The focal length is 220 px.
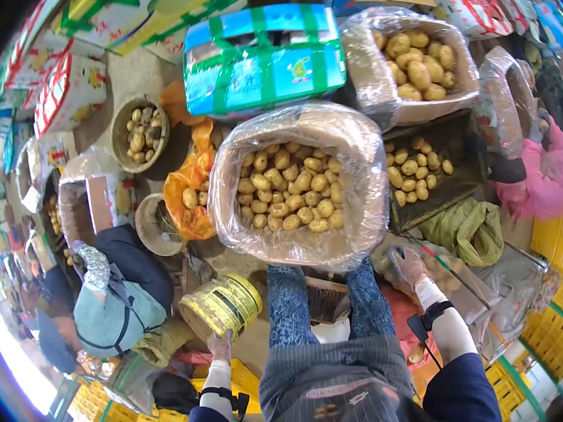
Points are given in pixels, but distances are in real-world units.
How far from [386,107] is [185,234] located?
0.82m

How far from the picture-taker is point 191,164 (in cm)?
84.3

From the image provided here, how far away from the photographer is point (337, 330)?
38.87 inches

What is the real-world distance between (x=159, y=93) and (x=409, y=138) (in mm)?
1203

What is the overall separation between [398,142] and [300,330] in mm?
851

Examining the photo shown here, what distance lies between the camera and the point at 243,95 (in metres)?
0.53

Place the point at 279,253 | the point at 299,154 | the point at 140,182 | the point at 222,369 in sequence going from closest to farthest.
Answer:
the point at 222,369 → the point at 279,253 → the point at 299,154 → the point at 140,182

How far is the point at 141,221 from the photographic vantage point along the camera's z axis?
2.627 ft

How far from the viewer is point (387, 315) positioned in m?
0.55

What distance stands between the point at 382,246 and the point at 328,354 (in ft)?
2.20

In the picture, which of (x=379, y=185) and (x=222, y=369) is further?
(x=379, y=185)

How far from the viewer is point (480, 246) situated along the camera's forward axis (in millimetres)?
652

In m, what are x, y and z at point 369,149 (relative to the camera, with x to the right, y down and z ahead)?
(0.255, -0.179, 0.572)

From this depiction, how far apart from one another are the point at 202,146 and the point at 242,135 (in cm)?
32.4

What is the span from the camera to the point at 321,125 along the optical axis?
56.0 cm

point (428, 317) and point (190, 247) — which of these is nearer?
point (428, 317)

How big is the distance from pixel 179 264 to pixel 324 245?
773 millimetres

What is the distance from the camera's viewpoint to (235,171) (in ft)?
2.16

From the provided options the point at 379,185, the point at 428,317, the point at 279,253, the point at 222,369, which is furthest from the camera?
the point at 279,253

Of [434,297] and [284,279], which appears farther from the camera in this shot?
[284,279]

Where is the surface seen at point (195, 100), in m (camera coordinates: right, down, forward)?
(-0.251, -0.311, 0.524)

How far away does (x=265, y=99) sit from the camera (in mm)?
541

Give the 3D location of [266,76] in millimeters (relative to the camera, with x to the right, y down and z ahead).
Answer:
(-46, -369, 511)
